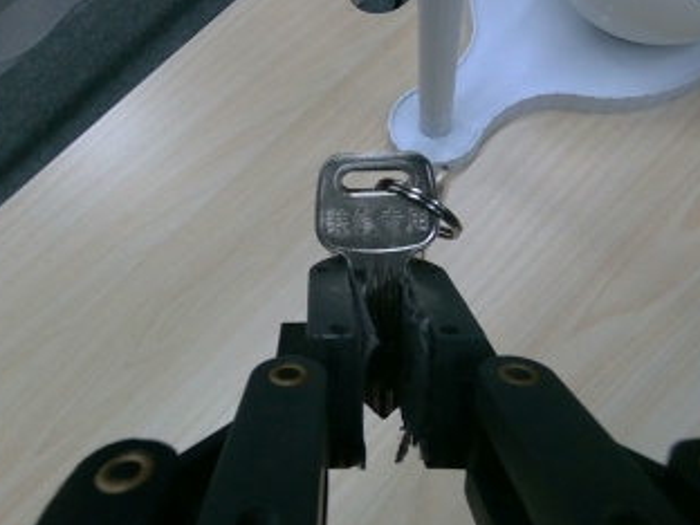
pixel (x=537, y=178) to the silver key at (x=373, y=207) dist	8.8 inches
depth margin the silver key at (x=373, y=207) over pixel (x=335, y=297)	1.0 inches
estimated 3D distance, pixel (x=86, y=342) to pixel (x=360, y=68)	10.4 inches
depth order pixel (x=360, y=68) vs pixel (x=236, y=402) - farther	Pixel (x=360, y=68)
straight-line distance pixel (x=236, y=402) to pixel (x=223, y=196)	5.4 inches
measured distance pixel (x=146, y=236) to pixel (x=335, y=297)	10.8 inches
